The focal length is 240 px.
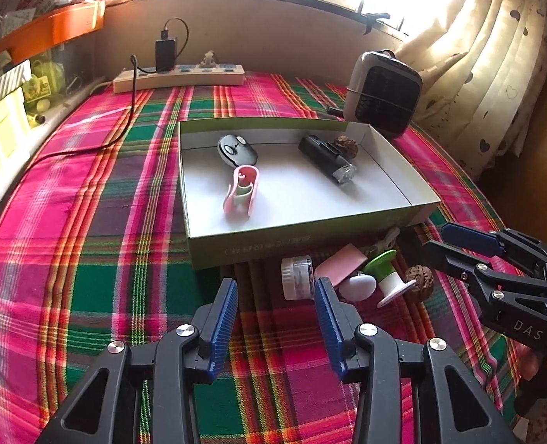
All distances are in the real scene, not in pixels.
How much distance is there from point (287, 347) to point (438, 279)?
0.161 metres

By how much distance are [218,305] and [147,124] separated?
0.269 meters

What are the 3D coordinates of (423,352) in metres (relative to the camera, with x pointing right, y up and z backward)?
(0.054, -0.047, -0.064)

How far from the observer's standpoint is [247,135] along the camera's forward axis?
245 millimetres

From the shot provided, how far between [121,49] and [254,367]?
0.674 meters

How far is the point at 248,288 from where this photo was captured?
6.02 inches

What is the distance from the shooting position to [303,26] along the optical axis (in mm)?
436

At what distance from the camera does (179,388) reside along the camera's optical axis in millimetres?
50

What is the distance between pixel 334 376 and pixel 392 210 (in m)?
0.130

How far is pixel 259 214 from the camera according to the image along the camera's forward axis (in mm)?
192

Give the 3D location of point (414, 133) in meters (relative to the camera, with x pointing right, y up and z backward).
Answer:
(0.305, 0.192, -0.428)

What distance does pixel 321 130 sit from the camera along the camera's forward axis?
27.0 cm

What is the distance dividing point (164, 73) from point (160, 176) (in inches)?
11.12

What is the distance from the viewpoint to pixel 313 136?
257 millimetres

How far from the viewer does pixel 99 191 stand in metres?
0.179

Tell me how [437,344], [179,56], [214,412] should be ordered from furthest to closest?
[179,56] → [214,412] → [437,344]

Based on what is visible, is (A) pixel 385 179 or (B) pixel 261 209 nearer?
(B) pixel 261 209

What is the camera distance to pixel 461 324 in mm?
155

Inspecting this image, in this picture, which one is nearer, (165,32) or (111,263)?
(111,263)

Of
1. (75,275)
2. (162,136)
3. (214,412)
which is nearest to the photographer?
(214,412)

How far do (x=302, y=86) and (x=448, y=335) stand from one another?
508 millimetres

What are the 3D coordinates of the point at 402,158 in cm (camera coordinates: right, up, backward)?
(15.1, 7.5, -24.5)

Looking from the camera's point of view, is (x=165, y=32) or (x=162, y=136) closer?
(x=162, y=136)
